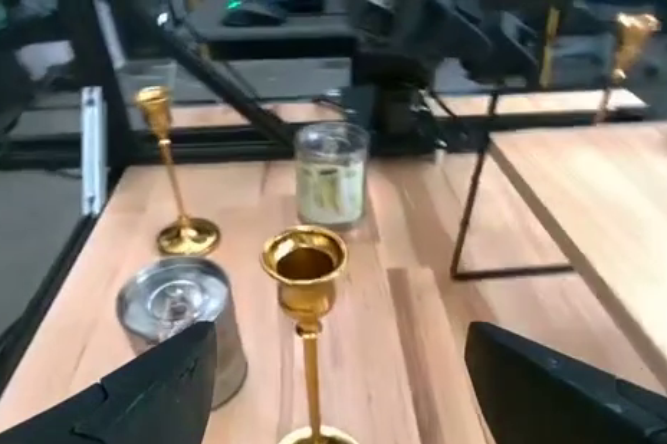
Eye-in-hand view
Say the silver tin located at (177, 295) is blown rightward. Does it drift toward the middle or the edge of the image?
1: the middle 2: the edge
=> 1
With the gripper at the image centre, which of its sides is more likely to bump the tall gold candle stick holder located at (637, 26), left or right?
1: right 2: left
=> 1
